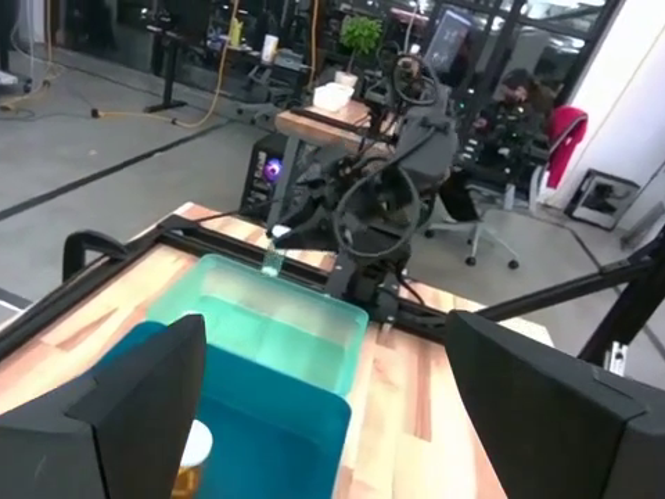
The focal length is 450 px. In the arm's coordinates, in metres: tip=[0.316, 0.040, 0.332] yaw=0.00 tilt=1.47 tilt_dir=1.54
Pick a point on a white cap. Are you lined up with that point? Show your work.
White cap: pixel (200, 441)
Where the gripper would land, going straight down: below the image
Offset right in the image ≈ -0.016 m
Offset up in the image ≈ 0.193 m
Image right, in the arm's axes = (cos(yaw), sin(yaw)) = (cos(0.00), sin(0.00)) = (1.000, 0.000)
Image up, in the arm's axes = (-sin(yaw), cos(yaw)) = (0.000, 1.000)
Move = offset right × image right + offset up × image up = -0.016 × (1.000, 0.000) + 0.193 × (0.000, 1.000) = (-0.016, 0.193) m
Target = tip + move = (0.316, 0.040) + (-0.016, 0.193) = (0.300, 0.233) m
Length of the move = √((-0.016)² + 0.193²) = 0.194 m
Lined up (within 0.02 m)? 0.194 ≥ 0.02, so no
